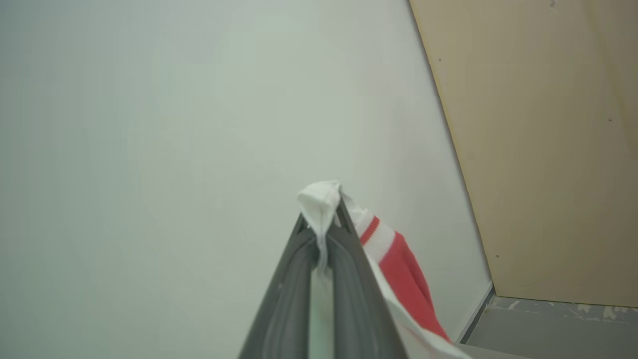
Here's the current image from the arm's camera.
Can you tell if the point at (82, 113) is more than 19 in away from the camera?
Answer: no
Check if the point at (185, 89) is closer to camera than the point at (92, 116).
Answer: no
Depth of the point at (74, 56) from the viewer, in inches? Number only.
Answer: 11.4
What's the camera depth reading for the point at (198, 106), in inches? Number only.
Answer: 14.5
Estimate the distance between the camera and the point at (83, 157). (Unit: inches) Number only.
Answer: 11.5
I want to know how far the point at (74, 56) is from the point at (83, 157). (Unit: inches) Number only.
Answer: 5.1
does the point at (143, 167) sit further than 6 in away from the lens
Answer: yes
